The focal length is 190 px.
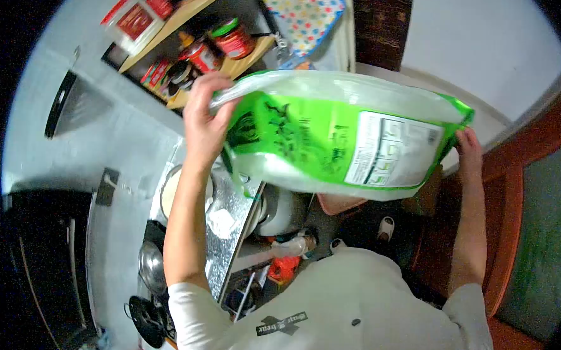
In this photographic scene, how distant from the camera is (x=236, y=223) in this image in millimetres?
745

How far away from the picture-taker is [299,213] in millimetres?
1172

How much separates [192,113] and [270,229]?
0.872 m

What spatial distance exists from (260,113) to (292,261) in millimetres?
1145

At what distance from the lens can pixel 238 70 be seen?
48.4 cm

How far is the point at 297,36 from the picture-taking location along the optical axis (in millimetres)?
417

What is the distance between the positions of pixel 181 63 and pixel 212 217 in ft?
1.962

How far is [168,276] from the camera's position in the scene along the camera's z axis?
0.896 ft

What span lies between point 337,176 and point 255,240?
873 mm

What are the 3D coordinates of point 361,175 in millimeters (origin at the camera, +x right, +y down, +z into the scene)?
(149, 0, 335)

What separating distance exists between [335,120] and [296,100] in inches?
2.66

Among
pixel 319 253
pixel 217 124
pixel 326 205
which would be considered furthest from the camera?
pixel 319 253

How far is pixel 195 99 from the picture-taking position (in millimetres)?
236

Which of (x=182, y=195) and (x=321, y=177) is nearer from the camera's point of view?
(x=182, y=195)

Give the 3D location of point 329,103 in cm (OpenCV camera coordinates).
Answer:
(7.1, -10.7, 27.0)

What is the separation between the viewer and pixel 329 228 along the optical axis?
4.131 ft

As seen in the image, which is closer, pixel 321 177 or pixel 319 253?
pixel 321 177

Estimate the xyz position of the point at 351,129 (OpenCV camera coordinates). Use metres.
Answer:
(0.110, -0.072, 0.283)

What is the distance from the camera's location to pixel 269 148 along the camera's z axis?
0.397 meters

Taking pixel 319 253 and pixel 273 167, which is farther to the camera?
pixel 319 253

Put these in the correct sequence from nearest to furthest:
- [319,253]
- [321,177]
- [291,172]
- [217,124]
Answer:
[217,124] < [321,177] < [291,172] < [319,253]

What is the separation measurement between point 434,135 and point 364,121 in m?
0.154

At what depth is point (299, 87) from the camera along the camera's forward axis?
0.833 ft
